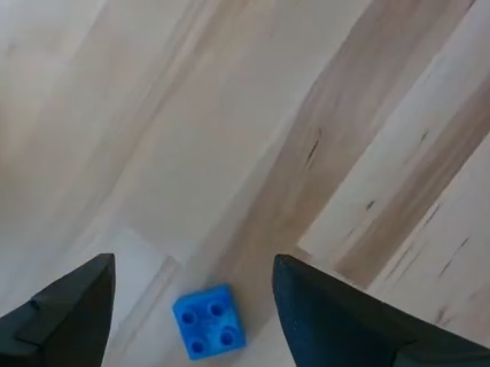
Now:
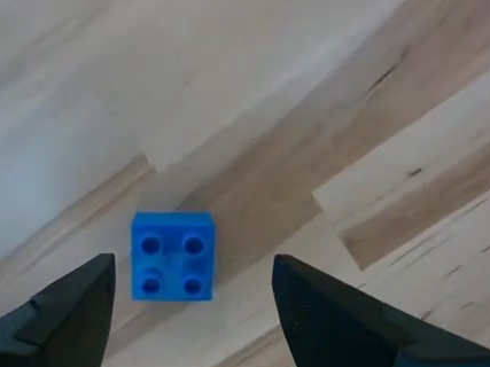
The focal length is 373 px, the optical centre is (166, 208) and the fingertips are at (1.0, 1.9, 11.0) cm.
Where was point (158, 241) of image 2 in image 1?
[191, 313]
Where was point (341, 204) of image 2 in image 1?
[322, 246]
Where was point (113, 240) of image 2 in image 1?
[165, 325]
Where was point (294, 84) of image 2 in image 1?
[253, 177]
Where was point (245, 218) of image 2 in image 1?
[255, 279]
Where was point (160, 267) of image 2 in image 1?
[199, 332]
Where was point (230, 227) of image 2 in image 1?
[247, 288]
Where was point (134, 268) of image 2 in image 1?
[184, 339]
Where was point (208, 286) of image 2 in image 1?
[238, 335]
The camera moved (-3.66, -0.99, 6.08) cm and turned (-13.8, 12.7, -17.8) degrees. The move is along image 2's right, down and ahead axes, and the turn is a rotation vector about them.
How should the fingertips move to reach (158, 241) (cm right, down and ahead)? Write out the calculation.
Same point in image 1: (191, 313)
Lens distortion: small
Corrected for the turn = (191, 313) rotated by (13.8, -12.7, 17.8) degrees = (90, 212)
Disparity in x = 90 - 158 = -68 px
Pixels from centre = 90 - 166 = -76 px
Depth = (focal length · move right - pixels from centre · move ahead) / disparity = (373 · (-3.66) - (-76) · 6.08) / (-68) = (-1365.18 - (-462.08)) / (-68) = -903.1 / (-68) = 13.3 cm
Right of the camera = (x - centre x) · depth / focal length = (158 - 166) · 13.3 / 373 = -0.3 cm
Down from the camera = (y - centre y) · depth / focal length = (241 - 208) · 13.3 / 373 = 1.2 cm
From the fingertips = (right, down, depth) - fingertips = (-0.3, 1.2, 13.3) - (1.0, 1.9, 11.0) = (-1.3, -0.7, 2.3) cm
Between the fingers? no
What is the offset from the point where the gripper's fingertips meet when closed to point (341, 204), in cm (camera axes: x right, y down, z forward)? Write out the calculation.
Same point in image 1: (322, 246)
Lens distortion: small
Corrected for the turn = (322, 246) rotated by (13.8, -12.7, 17.8) degrees = (228, 188)
Disparity in x = 228 - 341 = -113 px
Pixels from centre = 228 - 166 = 62 px
Depth = (focal length · move right - pixels from centre · move ahead) / disparity = (373 · (-3.66) - 62 · 6.08) / (-113) = (-1365.18 - 376.96) / (-113) = -1742.14 / (-113) = 15.4 cm
Right of the camera = (x - centre x) · depth / focal length = (341 - 166) · 15.4 / 373 = 7.2 cm
Down from the camera = (y - centre y) · depth / focal length = (204 - 208) · 15.4 / 373 = -0.2 cm
From the fingertips = (right, down, depth) - fingertips = (7.2, -0.2, 15.4) - (1.0, 1.9, 11.0) = (6.2, -2.1, 4.4) cm
Between the fingers? no
